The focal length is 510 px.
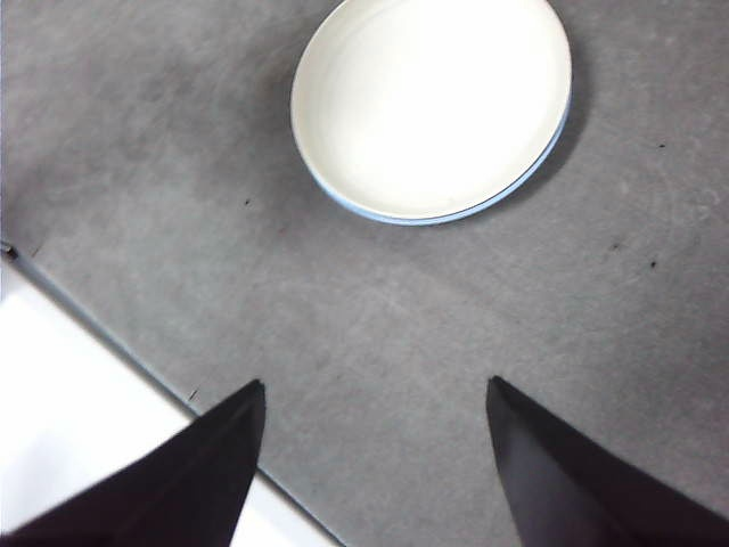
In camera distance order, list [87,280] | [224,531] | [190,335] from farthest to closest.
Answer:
[87,280] → [190,335] → [224,531]

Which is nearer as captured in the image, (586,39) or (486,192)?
(486,192)

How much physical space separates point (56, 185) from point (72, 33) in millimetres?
184

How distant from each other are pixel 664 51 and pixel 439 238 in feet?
0.671

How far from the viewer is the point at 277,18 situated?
1.555 ft

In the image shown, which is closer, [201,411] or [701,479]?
[701,479]

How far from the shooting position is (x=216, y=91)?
467 millimetres

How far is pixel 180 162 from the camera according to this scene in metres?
0.453

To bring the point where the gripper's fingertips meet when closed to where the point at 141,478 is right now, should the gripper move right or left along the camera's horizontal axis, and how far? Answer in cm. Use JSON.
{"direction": "left", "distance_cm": 3.7}

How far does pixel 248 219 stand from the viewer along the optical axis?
1.366 feet

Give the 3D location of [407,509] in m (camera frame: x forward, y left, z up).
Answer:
(0.318, -0.021, -0.147)

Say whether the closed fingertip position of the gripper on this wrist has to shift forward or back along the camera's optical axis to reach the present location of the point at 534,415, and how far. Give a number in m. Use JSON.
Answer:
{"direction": "back", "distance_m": 0.023}

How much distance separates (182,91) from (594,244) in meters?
0.381

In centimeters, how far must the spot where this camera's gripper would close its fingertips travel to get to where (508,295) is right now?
23.5

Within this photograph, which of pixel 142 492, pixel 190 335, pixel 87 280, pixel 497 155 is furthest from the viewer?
pixel 87 280

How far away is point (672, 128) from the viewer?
343mm

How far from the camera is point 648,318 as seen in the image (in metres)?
0.313

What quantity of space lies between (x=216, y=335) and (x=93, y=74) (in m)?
0.321

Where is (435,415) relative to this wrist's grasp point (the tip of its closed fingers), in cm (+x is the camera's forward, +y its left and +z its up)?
(20.8, -3.9, -6.3)

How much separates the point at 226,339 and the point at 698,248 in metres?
0.326

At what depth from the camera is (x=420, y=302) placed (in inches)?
14.02

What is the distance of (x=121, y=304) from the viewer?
0.424 metres

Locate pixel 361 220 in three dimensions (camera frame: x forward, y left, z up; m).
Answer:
(0.389, 0.009, 0.039)

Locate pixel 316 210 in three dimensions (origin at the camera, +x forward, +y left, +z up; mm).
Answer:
(403, 45, 49)

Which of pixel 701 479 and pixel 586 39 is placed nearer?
pixel 701 479

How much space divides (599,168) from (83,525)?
1.165ft

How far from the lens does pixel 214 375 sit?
1.253 feet
